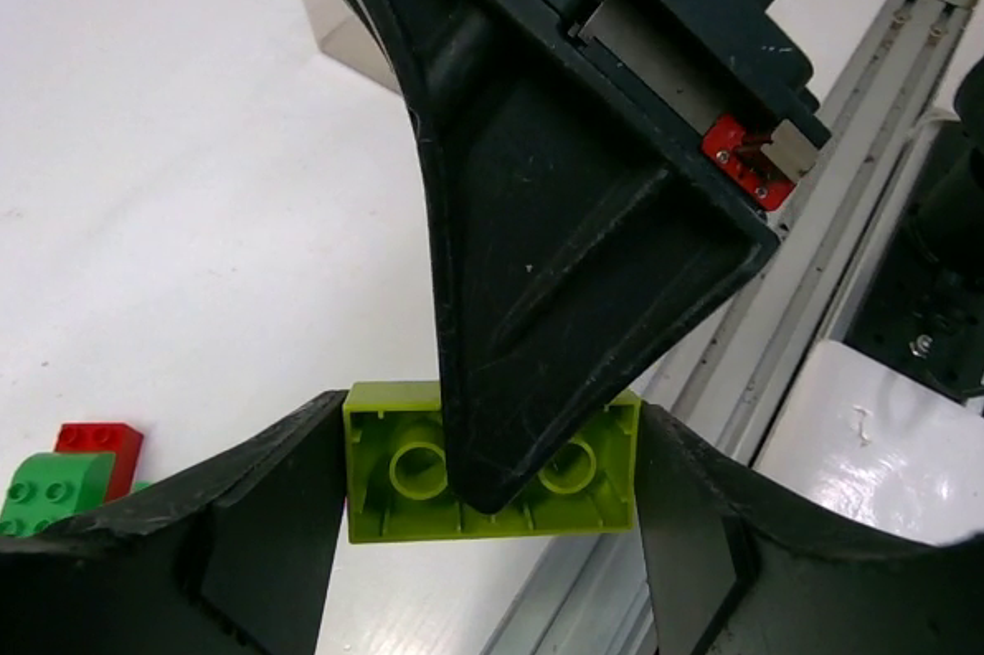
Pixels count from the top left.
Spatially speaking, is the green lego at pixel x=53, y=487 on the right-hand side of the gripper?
no

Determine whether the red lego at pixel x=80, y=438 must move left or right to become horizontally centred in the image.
right

